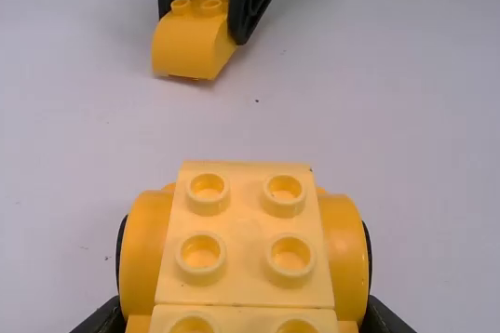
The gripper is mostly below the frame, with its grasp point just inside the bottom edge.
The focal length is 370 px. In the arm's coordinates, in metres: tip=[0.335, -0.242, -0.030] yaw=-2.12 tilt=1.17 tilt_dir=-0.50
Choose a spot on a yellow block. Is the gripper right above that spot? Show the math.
Yellow block: pixel (194, 46)
Spot straight below the gripper: (237, 318)
Error right in the image ≈ -0.019 m
Error up in the image ≈ 0.119 m
Image right, in the arm's axes = (cos(yaw), sin(yaw)) = (cos(-2.12), sin(-2.12)) = (-0.522, -0.853)
Image up, in the arm's axes = (-sin(yaw), cos(yaw)) = (0.853, -0.522)
Move = error right · image right + error up · image up = -0.019 · (-0.522, -0.853) + 0.119 · (0.853, -0.522) = (0.111, -0.046) m
New position = tip + move = (0.335, -0.242) + (0.111, -0.046) = (0.446, -0.288) m
Length of the move = √(0.111² + (-0.046)²) = 0.120 m
Lined up (within 0.02 m)? 0.120 ≥ 0.02, so no
